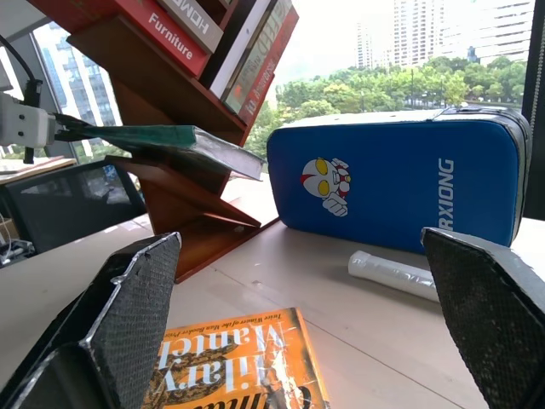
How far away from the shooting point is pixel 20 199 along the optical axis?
1.054m

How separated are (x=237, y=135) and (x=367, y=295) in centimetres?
32.3

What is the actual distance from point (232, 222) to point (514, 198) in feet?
1.432

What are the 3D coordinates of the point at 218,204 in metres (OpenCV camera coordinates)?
(-0.081, 0.000, 0.555)

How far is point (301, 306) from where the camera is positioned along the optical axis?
1.307 feet

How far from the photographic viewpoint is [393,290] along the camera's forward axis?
1.297ft

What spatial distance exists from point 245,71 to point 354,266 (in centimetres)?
32.2

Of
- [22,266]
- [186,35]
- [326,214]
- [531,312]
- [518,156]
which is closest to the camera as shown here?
[531,312]

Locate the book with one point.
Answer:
(163,141)

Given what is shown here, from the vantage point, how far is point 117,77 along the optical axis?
521 mm

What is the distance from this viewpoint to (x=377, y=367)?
1.000 feet

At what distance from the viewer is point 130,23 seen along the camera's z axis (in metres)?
0.386

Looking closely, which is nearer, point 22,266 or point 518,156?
point 518,156

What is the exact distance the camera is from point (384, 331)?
34.3 cm

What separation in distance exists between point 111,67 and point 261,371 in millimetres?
461

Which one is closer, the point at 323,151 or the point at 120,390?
the point at 120,390

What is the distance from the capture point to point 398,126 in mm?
391

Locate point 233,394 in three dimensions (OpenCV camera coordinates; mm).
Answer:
(-30, 163, 291)
